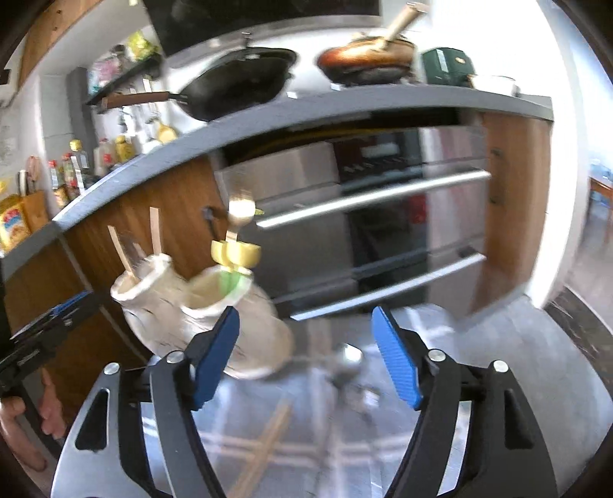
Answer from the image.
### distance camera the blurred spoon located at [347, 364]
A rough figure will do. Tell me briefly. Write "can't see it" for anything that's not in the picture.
About 23 cm from the camera.

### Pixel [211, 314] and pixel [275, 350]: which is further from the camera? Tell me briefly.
Pixel [275, 350], I'd say.

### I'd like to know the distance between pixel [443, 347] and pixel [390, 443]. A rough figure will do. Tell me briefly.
Around 13 cm.

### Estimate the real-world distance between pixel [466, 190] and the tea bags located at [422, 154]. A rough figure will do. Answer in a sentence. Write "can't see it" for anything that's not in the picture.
can't see it

